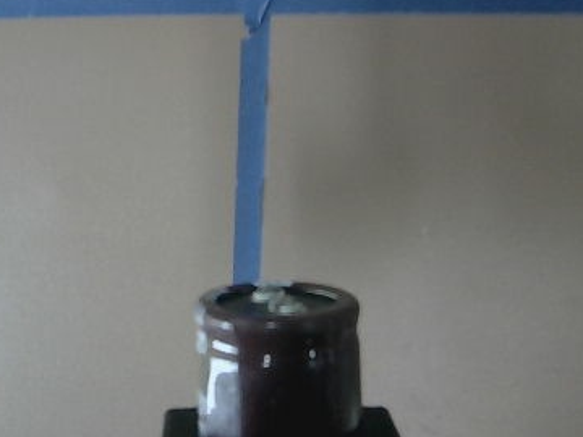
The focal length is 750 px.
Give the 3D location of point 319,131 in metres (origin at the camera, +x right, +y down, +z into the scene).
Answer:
(0.009, -0.029, 0.249)

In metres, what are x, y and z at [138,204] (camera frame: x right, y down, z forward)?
(-0.055, -0.005, 0.266)

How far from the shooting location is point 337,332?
5.41 inches

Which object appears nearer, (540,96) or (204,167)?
(540,96)

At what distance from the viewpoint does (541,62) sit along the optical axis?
232 millimetres

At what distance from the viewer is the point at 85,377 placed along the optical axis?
282mm

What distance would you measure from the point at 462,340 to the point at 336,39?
0.346ft

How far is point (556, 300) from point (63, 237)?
0.559 feet

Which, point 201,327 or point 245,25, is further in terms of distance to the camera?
point 245,25

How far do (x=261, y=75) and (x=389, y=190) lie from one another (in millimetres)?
57

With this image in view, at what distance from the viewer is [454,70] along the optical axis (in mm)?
237

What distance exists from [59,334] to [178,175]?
0.261ft

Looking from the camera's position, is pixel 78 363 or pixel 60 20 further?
pixel 78 363

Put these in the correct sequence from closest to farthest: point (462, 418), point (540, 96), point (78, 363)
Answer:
point (540, 96) < point (462, 418) < point (78, 363)

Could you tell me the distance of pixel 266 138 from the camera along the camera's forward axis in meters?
0.252

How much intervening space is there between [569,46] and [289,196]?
0.097 meters

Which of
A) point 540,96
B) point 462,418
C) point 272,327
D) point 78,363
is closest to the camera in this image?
point 272,327

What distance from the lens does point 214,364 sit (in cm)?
13.9

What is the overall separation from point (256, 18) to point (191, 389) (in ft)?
0.439

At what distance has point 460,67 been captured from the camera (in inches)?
9.31

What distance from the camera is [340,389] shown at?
139 mm

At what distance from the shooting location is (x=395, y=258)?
9.85 inches

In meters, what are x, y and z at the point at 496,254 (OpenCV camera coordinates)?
(0.064, 0.011, 0.244)
